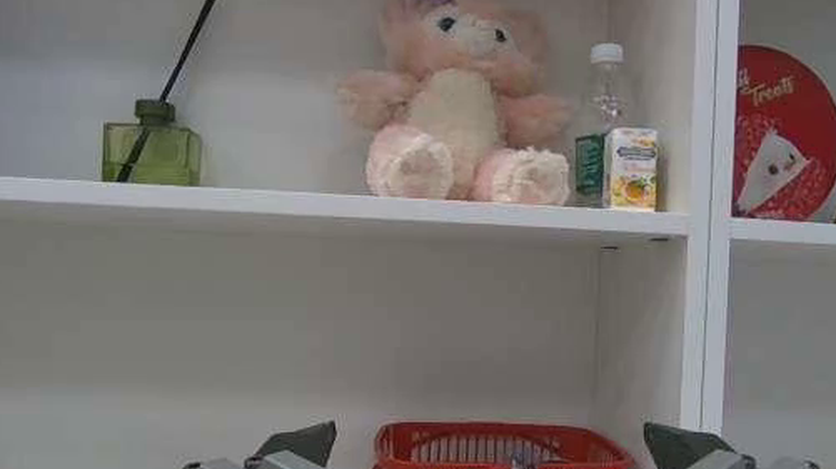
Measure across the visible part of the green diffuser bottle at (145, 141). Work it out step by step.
Actual span ≈ 9.8 cm
Endpoints: (103, 139), (200, 144)
Apparent span = √((200 - 103)² + (144 - 139)²) = 97 px
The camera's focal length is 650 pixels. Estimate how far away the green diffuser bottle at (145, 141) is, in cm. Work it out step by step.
Depth = focal length · actual span / apparent span = 650 · 9.8 / 97 = 65.7 cm
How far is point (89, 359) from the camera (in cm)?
71.2
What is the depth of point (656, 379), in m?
0.591
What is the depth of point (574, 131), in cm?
67.3
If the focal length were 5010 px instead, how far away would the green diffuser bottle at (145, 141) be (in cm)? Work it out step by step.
Depth = focal length · actual span / apparent span = 5010 · 9.8 / 97 = 506.2 cm
